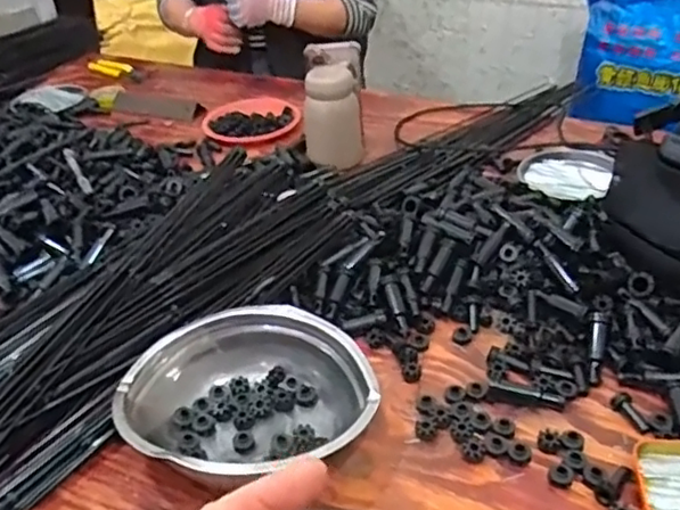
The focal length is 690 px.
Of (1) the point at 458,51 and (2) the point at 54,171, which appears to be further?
(1) the point at 458,51

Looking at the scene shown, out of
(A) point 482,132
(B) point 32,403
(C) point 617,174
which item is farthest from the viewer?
(A) point 482,132

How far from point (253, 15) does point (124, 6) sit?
1.306m

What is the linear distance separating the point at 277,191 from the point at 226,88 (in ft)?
2.043

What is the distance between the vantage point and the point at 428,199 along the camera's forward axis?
0.863 meters

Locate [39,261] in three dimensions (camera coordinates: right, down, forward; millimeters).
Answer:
(-373, 8, 856)

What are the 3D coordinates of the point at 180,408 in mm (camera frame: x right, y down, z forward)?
(-147, 141, 637)

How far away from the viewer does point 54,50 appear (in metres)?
1.757

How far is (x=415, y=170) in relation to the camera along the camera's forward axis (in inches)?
39.39

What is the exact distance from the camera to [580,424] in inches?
23.92

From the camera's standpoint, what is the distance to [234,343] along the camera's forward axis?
2.168 feet

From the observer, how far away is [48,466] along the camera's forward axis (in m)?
0.586

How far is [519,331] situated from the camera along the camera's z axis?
695mm

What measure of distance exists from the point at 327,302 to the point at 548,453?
0.275 m

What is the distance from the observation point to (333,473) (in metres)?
0.577

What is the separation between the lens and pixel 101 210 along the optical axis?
897mm

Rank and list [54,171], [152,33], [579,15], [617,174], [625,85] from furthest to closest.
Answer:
[152,33] → [579,15] → [625,85] → [54,171] → [617,174]

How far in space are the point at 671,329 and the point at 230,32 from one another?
1.163 meters

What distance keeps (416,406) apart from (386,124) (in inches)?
25.61

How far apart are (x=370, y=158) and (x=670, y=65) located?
3.230 feet

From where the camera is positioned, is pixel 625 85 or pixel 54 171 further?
pixel 625 85

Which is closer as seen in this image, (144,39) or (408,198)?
(408,198)

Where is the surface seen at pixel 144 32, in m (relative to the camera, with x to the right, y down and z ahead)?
(-0.702, -0.798, 2.475)
